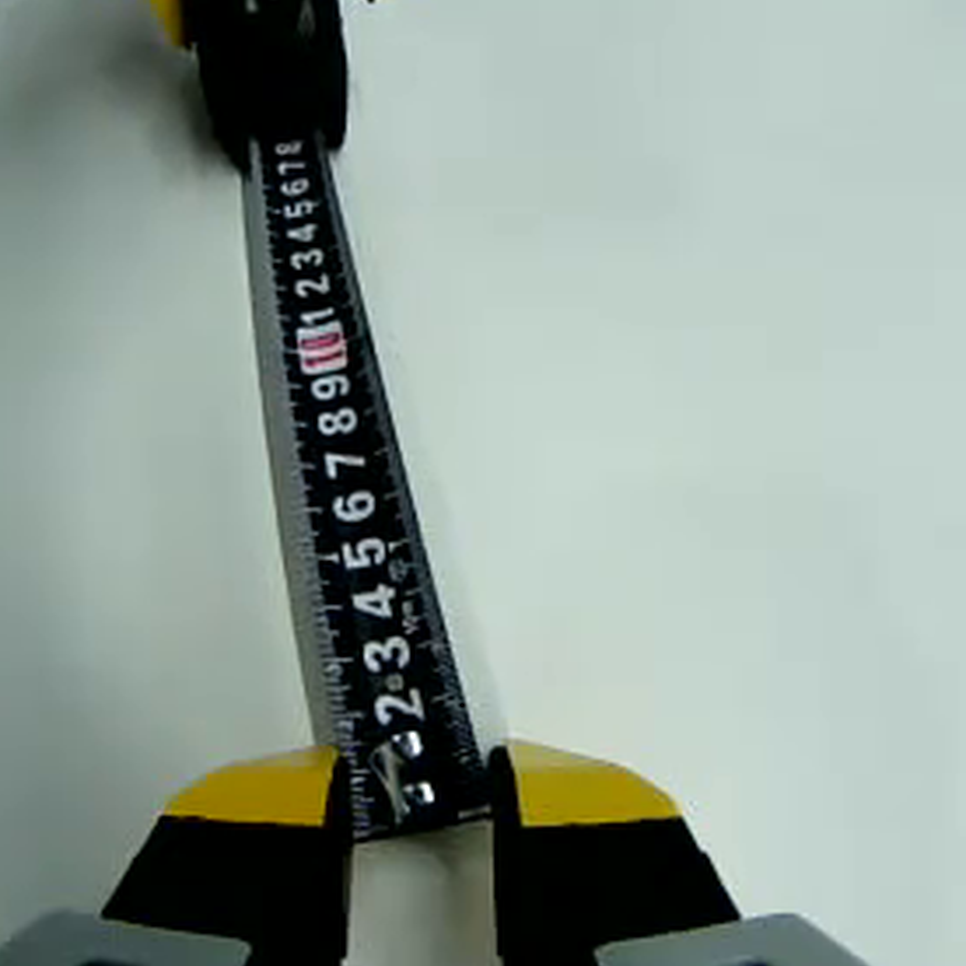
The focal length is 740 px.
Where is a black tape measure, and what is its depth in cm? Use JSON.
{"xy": [362, 589], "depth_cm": 13.4}
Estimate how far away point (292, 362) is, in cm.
16.9
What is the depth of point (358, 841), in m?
0.11
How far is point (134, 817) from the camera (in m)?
0.12
